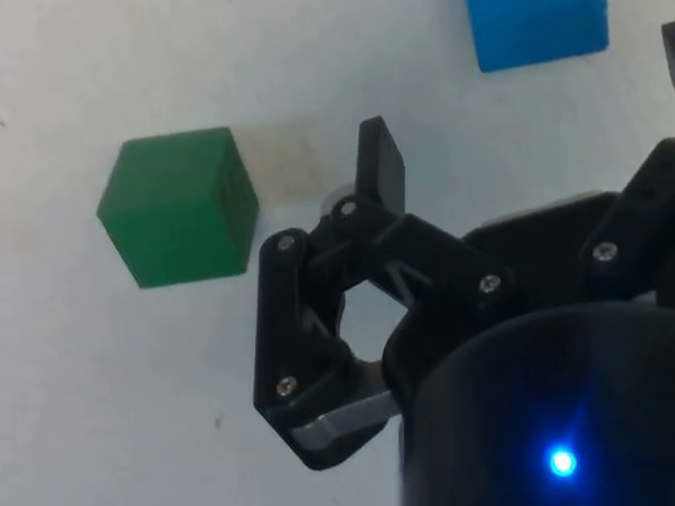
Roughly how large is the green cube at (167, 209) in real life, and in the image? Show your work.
True span ≈ 7.5 cm
Endpoints: (99, 220), (256, 196)
Span in the image = √((256 − 99)² + (220 − 196)²) = 159 px
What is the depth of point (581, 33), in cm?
29.2
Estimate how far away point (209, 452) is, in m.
0.55
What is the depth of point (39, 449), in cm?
54.3
